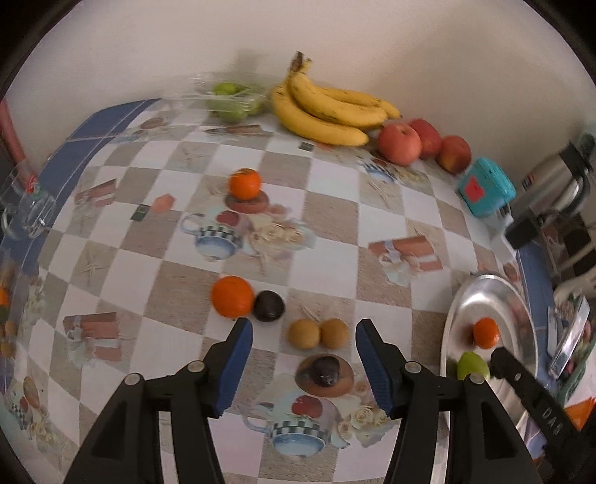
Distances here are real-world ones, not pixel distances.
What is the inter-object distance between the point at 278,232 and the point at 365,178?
0.15 meters

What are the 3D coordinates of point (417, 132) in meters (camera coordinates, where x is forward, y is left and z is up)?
(0.326, -0.208, 0.234)

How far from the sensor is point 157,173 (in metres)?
0.25

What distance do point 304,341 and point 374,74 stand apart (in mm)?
458

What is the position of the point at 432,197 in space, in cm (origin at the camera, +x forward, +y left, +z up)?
(31.1, -20.7, 10.3)

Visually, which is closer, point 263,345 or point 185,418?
point 185,418

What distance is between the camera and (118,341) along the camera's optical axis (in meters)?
0.16

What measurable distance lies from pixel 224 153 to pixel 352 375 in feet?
1.02

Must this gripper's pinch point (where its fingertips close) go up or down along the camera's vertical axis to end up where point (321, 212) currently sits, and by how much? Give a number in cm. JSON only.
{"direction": "up", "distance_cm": 9.2}

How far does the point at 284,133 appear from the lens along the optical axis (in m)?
0.32

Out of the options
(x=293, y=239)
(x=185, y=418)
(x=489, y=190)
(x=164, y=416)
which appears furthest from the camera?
(x=489, y=190)

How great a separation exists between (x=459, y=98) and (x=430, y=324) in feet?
1.46

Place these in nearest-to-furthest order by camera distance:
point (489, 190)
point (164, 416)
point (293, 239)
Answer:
point (164, 416) < point (293, 239) < point (489, 190)

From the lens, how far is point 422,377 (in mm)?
67

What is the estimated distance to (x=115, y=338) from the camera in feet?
0.53

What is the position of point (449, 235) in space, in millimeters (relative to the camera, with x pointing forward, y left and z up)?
(281, -214, 39)

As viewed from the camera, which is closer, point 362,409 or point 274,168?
point 362,409

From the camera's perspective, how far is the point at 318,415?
16.5cm

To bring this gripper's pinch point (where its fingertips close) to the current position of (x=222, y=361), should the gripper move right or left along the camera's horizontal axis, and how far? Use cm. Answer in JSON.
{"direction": "left", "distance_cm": 3.1}

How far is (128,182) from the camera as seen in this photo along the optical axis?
0.24 metres

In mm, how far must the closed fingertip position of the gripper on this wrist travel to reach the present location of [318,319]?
80

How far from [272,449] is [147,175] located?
353mm

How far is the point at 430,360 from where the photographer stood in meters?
0.20

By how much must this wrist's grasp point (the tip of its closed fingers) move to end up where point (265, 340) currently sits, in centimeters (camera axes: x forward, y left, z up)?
(6.0, 3.1, -3.3)

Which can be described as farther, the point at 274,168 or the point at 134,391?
the point at 274,168

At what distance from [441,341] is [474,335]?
0.05 metres

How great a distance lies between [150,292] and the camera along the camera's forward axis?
18.9 centimetres
